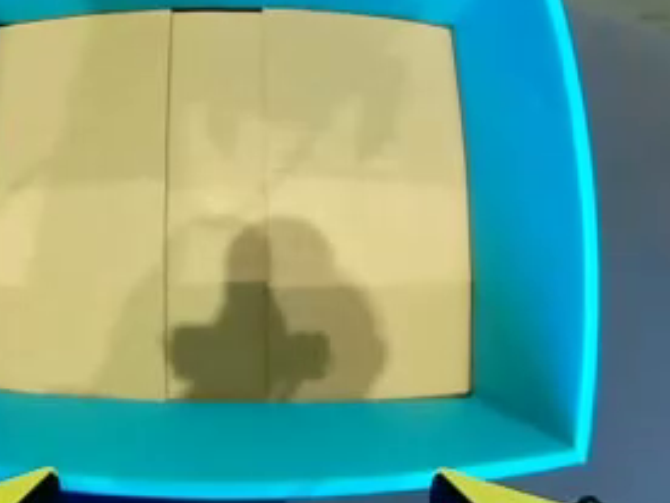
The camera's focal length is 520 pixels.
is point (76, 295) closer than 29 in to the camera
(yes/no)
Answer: yes
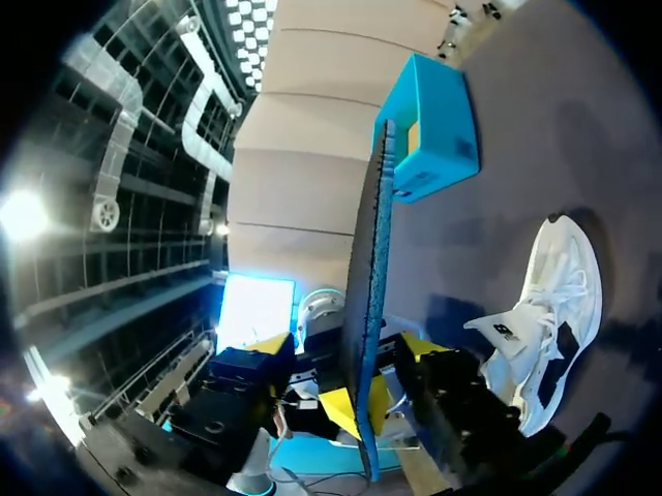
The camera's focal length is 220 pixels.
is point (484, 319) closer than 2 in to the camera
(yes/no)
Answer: no
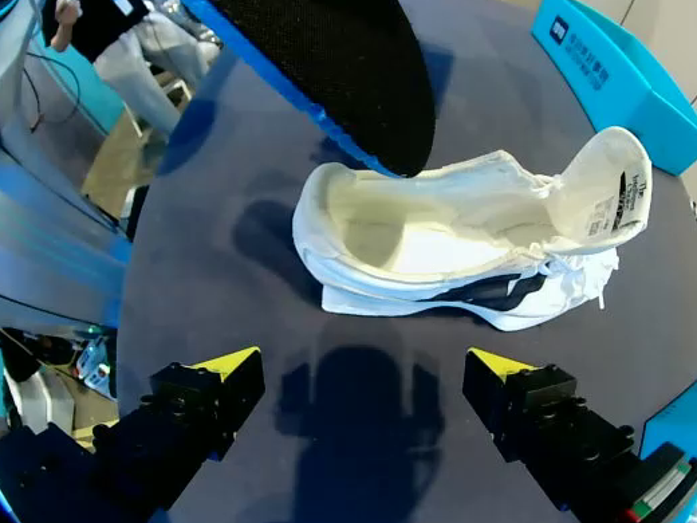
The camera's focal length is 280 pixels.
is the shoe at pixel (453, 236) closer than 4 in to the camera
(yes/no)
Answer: no
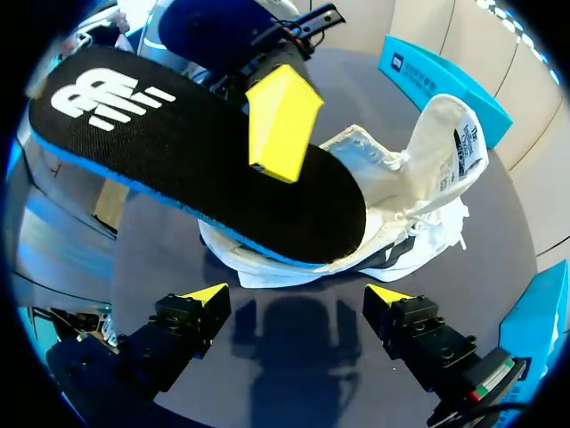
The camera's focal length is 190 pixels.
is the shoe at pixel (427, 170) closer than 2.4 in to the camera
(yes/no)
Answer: no
